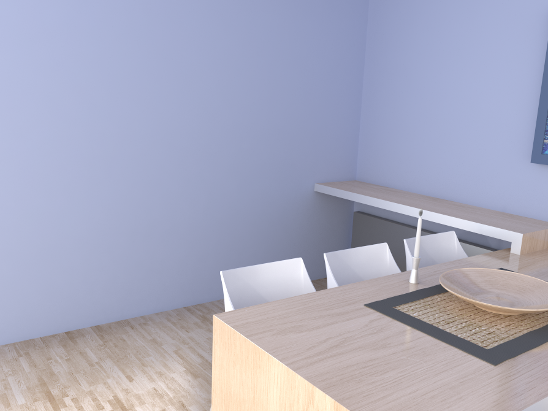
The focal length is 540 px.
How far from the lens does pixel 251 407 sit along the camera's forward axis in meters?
1.86

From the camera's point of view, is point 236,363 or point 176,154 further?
point 176,154

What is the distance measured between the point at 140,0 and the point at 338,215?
2.31 m

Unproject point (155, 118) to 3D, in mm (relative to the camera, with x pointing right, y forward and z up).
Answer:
(-770, 3558, 563)

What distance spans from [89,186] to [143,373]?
1.20 meters

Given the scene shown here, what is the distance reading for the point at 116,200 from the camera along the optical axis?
3.51m

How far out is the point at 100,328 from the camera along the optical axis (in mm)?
3544

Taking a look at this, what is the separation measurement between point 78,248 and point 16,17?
1366 millimetres

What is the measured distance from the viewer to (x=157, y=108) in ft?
11.7

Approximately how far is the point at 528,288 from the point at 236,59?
2.45 meters

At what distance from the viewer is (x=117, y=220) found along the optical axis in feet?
11.6

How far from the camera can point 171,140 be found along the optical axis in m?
3.65

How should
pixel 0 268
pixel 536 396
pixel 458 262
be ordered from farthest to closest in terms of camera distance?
1. pixel 0 268
2. pixel 458 262
3. pixel 536 396

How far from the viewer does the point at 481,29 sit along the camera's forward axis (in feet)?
11.8

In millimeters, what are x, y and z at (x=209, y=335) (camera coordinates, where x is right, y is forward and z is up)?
(-416, 3494, -839)

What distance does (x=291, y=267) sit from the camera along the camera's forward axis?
2.54m

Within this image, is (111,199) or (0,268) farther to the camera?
(111,199)

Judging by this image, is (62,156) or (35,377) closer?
(35,377)

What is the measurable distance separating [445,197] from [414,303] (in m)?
1.92

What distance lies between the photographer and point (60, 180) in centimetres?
329

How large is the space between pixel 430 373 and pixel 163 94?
2.57 metres

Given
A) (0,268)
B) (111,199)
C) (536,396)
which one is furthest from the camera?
(111,199)

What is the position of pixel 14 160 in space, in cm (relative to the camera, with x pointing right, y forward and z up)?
(-147, 312, 26)
